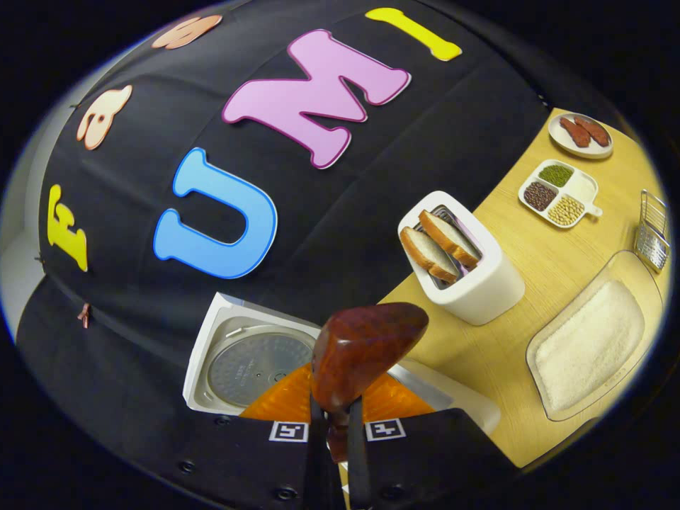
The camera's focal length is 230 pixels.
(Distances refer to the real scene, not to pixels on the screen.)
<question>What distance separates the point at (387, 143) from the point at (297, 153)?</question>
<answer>Around 199 mm</answer>
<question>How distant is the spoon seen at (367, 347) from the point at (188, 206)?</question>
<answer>Around 534 mm</answer>
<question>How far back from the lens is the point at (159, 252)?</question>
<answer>Around 447 mm</answer>
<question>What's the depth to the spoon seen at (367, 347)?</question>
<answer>Around 70 mm</answer>
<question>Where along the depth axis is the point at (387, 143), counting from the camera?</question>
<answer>Around 445 mm</answer>
